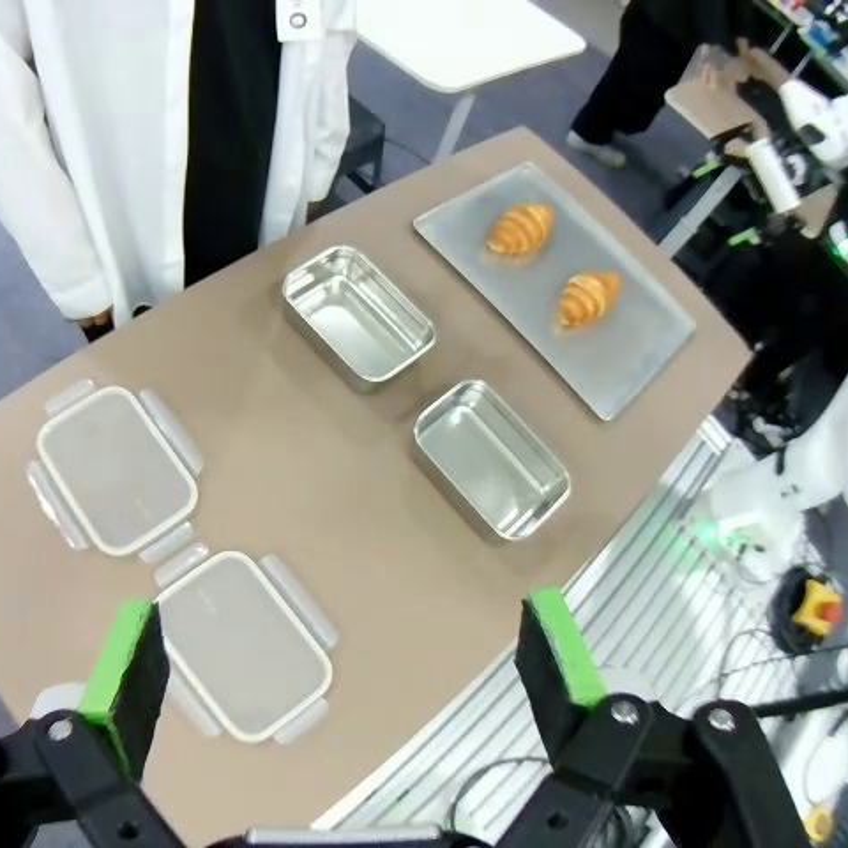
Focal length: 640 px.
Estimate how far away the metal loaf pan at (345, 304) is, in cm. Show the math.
Real size ≈ 18.6 cm
Edge pixels: (304, 263), (405, 367)
Size in pixels = √((405 - 304)² + (367 - 263)²) = 145 px
Distance = focal length · real size / size in pixels = 640 · 18.6 / 145 = 82.1 cm
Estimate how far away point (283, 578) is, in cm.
68.3
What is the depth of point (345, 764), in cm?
61.3
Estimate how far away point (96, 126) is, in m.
0.574
